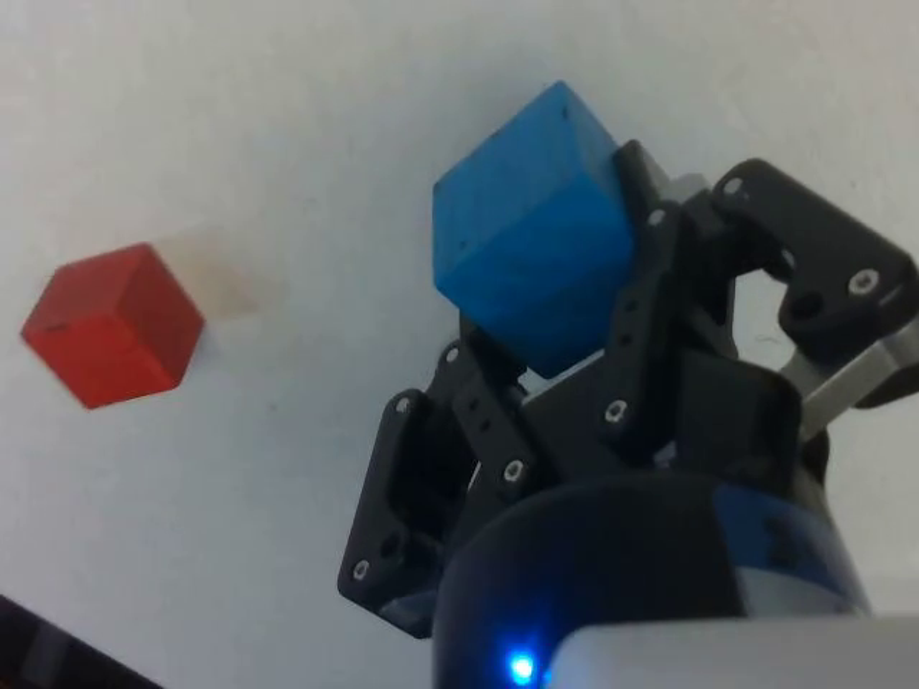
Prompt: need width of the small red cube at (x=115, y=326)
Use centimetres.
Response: Roughly 6.9 cm.

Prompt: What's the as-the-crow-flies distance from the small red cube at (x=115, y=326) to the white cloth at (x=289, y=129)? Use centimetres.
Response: Roughly 11.1 cm.

